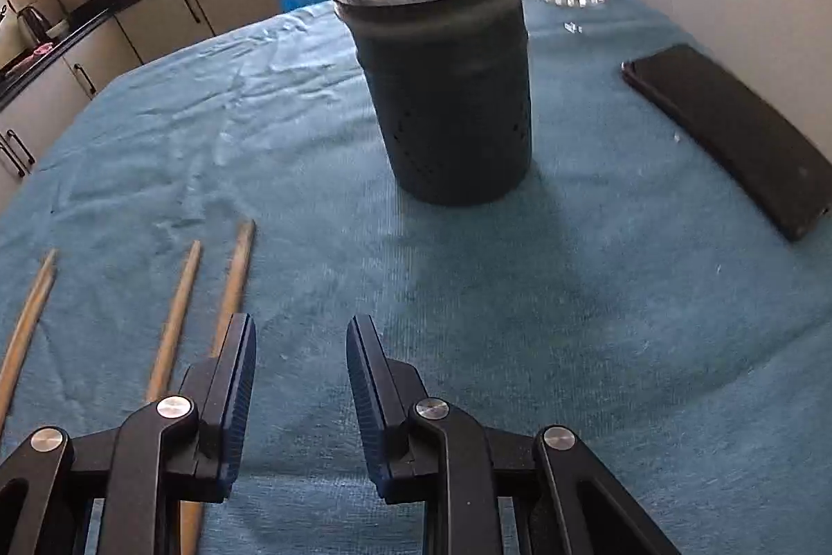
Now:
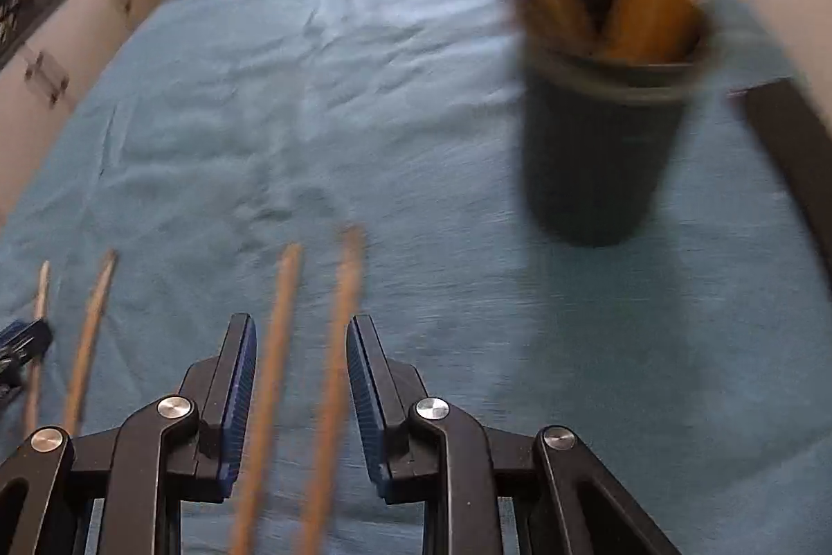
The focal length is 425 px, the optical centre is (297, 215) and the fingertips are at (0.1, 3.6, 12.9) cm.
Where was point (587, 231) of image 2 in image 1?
[464, 194]
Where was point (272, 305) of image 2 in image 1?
[176, 291]
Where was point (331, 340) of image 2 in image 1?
[222, 313]
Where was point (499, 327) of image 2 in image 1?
[379, 283]
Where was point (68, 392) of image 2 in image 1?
[2, 390]
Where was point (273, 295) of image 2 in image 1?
[178, 283]
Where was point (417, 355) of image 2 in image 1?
[302, 315]
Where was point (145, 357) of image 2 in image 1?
[70, 352]
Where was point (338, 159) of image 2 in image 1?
[244, 174]
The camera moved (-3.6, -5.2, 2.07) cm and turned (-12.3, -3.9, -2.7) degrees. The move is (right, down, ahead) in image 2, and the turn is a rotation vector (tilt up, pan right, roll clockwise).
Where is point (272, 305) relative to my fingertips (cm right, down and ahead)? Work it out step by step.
In image 1: (176, 291)
Lens distortion: small
Without the rotation = (176, 291) rotated by (12.3, 3.9, 2.7) degrees = (207, 194)
Parallax in y = 194 - 305 = -111 px
Pixels from centre = 194 - 215 = -21 px
Depth = (focal length * move down - pixels from centre * move ahead) / parallax = (425 * (-5.2) - (-21) * 2.07) / (-111) = (-2210 - (-43.47)) / (-111) = -2166.53 / (-111) = 19.5 cm
Right of the camera = (x - centre x) * depth / focal length = (272 - 297) * 19.5 / 425 = -1.1 cm
Down from the camera = (y - centre y) * depth / focal length = (305 - 215) * 19.5 / 425 = 4.1 cm
Offset = (right, down, depth) - fingertips = (-1.1, 4.1, 19.5) - (0.1, 3.6, 12.9) = (-1.2, 0.5, 6.6) cm
Between the fingers? no
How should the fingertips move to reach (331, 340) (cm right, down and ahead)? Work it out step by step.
In image 1: (222, 313)
Lens distortion: small
Without the rotation = (222, 313) rotated by (12.3, 3.9, 2.7) degrees = (251, 217)
Parallax in y = 217 - 340 = -123 px
Pixels from centre = 217 - 215 = 2 px
Depth = (focal length * move down - pixels from centre * move ahead) / parallax = (425 * (-5.2) - 2 * 2.07) / (-123) = (-2210 - 4.14) / (-123) = -2214.14 / (-123) = 18.0 cm
Right of the camera = (x - centre x) * depth / focal length = (331 - 297) * 18.0 / 425 = 1.4 cm
Down from the camera = (y - centre y) * depth / focal length = (340 - 215) * 18.0 / 425 = 5.3 cm
Offset = (right, down, depth) - fingertips = (1.4, 5.3, 18.0) - (0.1, 3.6, 12.9) = (1.3, 1.7, 5.1) cm
Between the fingers? no
